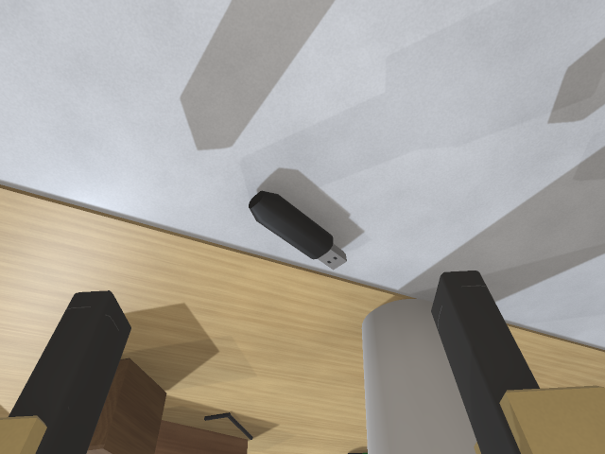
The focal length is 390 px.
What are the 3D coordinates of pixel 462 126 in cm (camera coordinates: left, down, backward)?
(-5.7, -3.6, -13.9)

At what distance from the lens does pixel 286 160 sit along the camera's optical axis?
0.475 feet

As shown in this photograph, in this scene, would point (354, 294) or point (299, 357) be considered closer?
point (354, 294)

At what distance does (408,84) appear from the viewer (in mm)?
127

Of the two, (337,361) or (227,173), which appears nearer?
(227,173)

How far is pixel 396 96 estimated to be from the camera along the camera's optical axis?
13.0 cm

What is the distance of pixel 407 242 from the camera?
179 millimetres

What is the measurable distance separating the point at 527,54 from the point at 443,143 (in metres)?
0.04

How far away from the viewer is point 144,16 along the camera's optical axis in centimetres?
11.0

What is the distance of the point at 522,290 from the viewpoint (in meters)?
0.21

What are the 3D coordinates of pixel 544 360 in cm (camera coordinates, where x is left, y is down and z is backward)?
(-16.3, 9.0, -26.2)

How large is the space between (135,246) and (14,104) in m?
0.07

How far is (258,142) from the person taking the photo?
13.9cm

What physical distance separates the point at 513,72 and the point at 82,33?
0.13 meters

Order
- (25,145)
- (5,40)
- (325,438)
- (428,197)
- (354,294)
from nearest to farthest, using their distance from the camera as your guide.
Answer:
(5,40) < (25,145) < (428,197) < (354,294) < (325,438)

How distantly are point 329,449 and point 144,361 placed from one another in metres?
0.22

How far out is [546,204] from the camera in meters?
0.17
